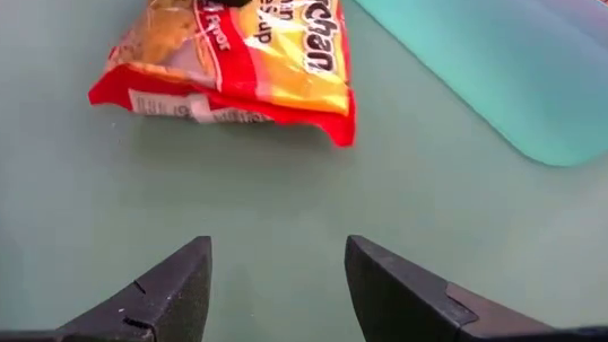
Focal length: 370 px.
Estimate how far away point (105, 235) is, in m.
0.16
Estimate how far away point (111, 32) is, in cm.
22.3
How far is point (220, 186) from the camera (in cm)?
16.8
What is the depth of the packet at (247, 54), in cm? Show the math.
Physical span ≈ 10.0 cm
Edges: (125, 34), (350, 71)
Span in pixels = √((350 - 125)² + (71 - 34)²) = 228 px
Depth = focal length × physical span / span in pixels = 370 × 10.0 / 228 = 16.2 cm
